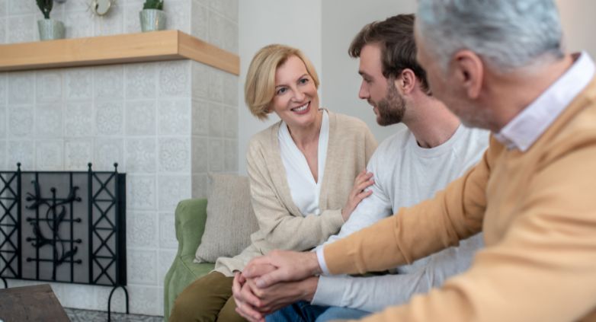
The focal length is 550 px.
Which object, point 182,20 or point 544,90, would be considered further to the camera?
point 182,20

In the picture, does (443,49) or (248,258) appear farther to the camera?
(248,258)

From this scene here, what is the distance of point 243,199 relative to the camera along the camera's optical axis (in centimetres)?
236

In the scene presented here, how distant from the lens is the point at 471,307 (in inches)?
22.4

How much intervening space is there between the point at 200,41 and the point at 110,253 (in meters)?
1.23

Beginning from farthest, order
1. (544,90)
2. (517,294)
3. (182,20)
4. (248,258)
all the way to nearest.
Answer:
(182,20), (248,258), (544,90), (517,294)

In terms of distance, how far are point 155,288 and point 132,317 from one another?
0.63ft

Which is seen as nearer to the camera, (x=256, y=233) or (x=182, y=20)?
(x=256, y=233)

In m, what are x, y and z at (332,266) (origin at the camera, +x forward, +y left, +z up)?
(1.12, -0.07, -0.21)

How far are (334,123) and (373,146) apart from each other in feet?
0.55

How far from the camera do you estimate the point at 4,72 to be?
3.25 m

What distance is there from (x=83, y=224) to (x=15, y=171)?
1.83ft

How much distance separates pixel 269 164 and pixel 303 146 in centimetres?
15

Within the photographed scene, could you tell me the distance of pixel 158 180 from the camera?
2.93m

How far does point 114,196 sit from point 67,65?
2.57 ft

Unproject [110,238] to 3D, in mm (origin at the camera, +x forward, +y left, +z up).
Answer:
(2947, 999, -415)

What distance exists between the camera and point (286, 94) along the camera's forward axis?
204 centimetres

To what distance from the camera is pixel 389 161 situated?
60.2 inches

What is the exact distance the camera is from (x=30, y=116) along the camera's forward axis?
3.19 m

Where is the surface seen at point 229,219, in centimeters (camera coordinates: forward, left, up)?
(231, 29, -25)

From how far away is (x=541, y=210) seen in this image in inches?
23.0

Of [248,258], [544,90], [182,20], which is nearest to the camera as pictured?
[544,90]

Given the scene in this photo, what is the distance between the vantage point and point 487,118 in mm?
723
